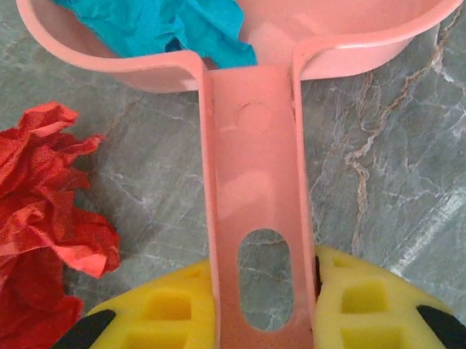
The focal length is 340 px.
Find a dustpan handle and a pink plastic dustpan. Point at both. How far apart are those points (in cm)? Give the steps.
Dustpan handle: pixel (249, 106), depth ≈ 9.1 cm
Pink plastic dustpan: pixel (344, 3), depth ≈ 12.0 cm
Offset across the image ≈ 5.2 cm
Depth offset = 12.0 − 9.1 = 2.9 cm
Total distance = √(offset across the image² + depth offset²) = √(5.2² + 2.9²) = 6.0 cm
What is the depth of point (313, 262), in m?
0.08
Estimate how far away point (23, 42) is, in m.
0.14
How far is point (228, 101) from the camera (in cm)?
9.1
